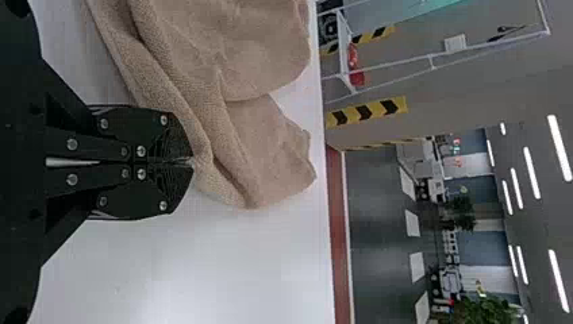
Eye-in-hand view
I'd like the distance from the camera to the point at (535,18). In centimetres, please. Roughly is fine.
178 centimetres.

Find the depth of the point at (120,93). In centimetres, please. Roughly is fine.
Looks like 25 centimetres.

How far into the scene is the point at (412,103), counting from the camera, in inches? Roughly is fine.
Approximately 81 inches.

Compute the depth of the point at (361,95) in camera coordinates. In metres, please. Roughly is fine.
Around 2.23 metres.

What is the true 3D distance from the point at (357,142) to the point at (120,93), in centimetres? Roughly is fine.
Just about 266 centimetres.

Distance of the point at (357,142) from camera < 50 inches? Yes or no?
no

